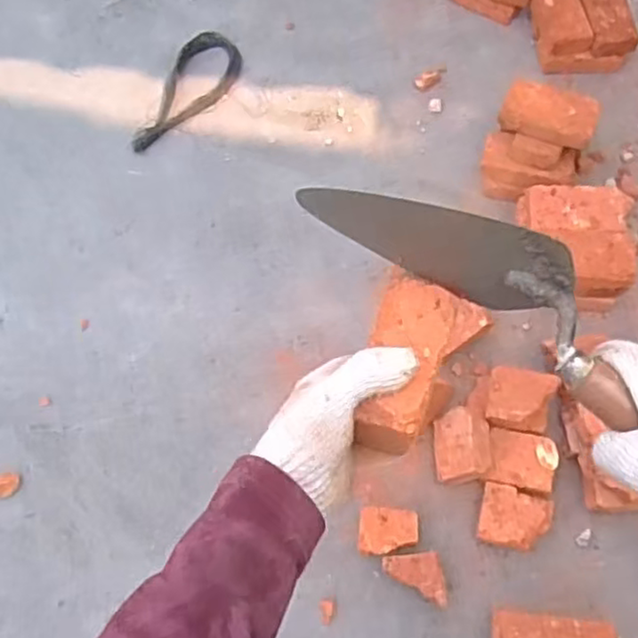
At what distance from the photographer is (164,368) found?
4.769 ft

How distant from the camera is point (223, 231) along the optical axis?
1.59 meters

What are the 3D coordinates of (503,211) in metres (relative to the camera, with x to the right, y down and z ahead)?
(0.422, -0.247, 1.551)

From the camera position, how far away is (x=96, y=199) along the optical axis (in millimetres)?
1610

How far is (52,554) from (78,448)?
8.00 inches

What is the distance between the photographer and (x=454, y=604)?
4.009ft

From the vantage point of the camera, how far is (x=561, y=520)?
1254mm

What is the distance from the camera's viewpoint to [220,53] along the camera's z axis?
68.80 inches

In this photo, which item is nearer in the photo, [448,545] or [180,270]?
[448,545]

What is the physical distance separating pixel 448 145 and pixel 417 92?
193 millimetres

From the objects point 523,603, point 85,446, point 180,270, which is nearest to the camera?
point 523,603

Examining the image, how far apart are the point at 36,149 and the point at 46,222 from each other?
218 millimetres

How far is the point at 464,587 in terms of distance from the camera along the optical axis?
123.1 cm

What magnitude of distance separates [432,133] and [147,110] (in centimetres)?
70.8

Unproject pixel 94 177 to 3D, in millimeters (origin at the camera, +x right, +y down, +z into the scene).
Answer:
(-529, -334, 1629)

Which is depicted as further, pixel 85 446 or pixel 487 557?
pixel 85 446

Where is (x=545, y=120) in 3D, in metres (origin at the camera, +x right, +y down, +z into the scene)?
(0.483, -0.422, 1.435)

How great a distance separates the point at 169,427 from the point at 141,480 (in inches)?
4.49

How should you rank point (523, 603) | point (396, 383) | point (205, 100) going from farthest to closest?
point (205, 100), point (523, 603), point (396, 383)

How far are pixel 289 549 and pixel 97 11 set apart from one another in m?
1.86

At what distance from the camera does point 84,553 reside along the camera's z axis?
1.31 m

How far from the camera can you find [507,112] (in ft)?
4.82

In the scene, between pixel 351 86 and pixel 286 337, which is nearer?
pixel 286 337
